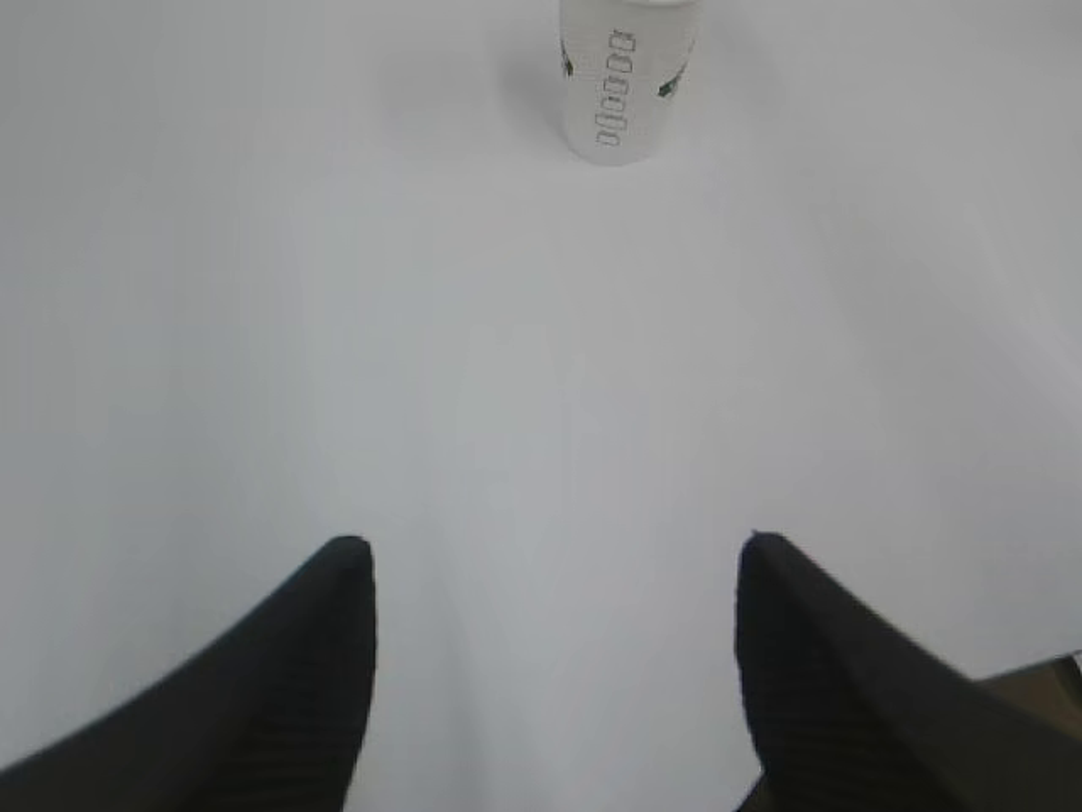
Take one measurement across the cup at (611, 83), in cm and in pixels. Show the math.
True size: about 6.0 cm
Endpoints: (563, 83), (680, 83)
Size in the image = 680 - 563 = 117 px
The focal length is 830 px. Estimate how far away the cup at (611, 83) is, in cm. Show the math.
Distance = focal length * true size / size in the image = 830 * 6.0 / 117 = 42.6 cm
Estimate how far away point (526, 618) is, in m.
0.344
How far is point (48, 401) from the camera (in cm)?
38.7
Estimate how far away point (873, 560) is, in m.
0.361
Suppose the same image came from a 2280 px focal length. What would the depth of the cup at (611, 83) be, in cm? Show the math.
Distance = focal length * true size / size in the image = 2280 * 6.0 / 117 = 116.9 cm
